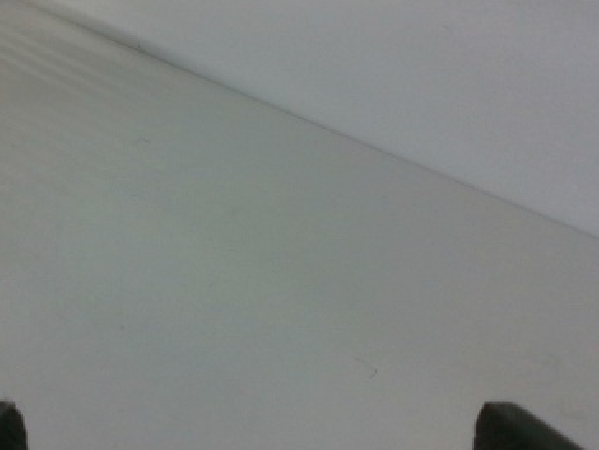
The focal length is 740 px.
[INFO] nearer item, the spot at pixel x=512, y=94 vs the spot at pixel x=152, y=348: The spot at pixel x=152, y=348.
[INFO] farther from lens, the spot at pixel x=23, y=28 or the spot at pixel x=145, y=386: The spot at pixel x=23, y=28.
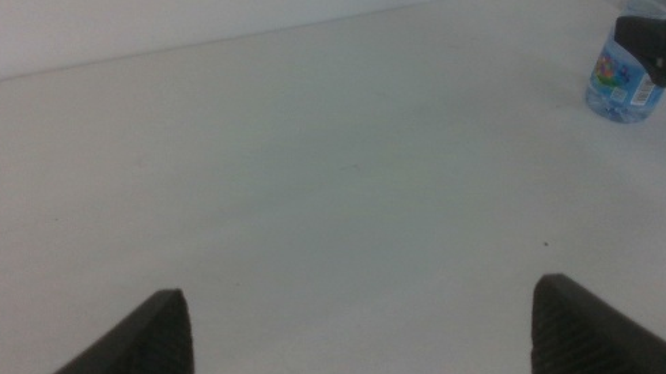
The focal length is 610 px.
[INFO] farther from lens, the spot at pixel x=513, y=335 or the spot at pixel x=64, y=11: The spot at pixel x=64, y=11.
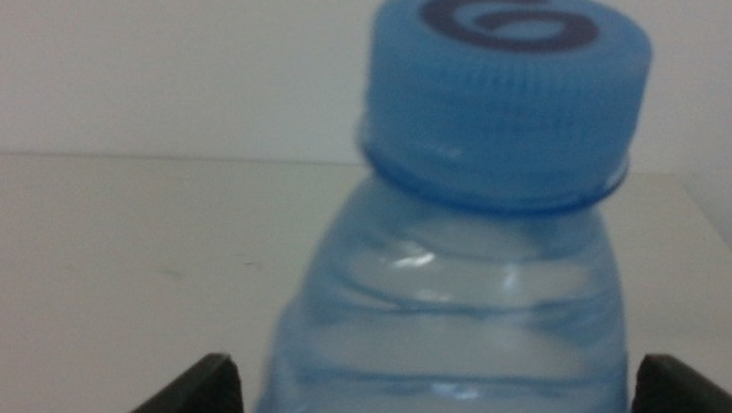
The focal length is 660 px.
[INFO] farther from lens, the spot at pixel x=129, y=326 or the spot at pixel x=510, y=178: The spot at pixel x=510, y=178.
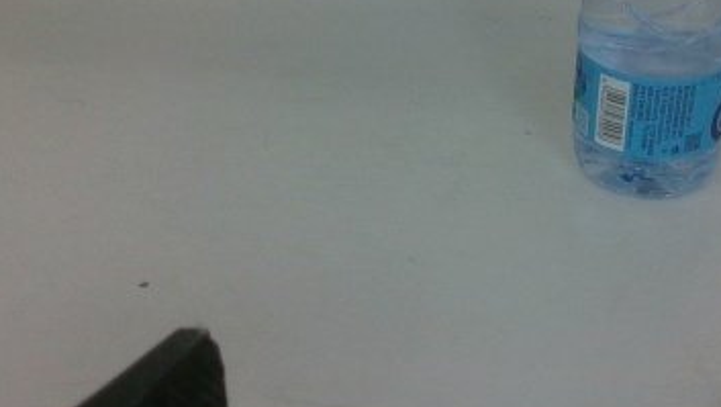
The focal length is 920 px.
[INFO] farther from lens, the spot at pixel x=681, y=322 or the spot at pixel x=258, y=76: The spot at pixel x=258, y=76.
